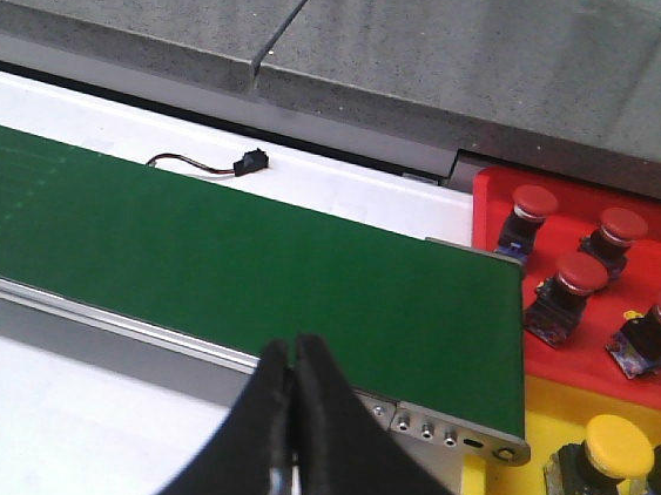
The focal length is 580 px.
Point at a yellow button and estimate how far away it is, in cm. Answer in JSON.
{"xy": [619, 447], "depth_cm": 33.8}
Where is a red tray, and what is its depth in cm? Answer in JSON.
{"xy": [582, 363], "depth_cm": 47.0}
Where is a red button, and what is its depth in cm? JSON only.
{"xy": [533, 198], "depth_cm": 50.1}
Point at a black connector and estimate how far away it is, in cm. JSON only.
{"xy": [254, 160], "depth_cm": 61.2}
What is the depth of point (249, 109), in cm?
64.4
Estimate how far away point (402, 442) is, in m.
0.409
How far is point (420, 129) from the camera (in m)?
0.582
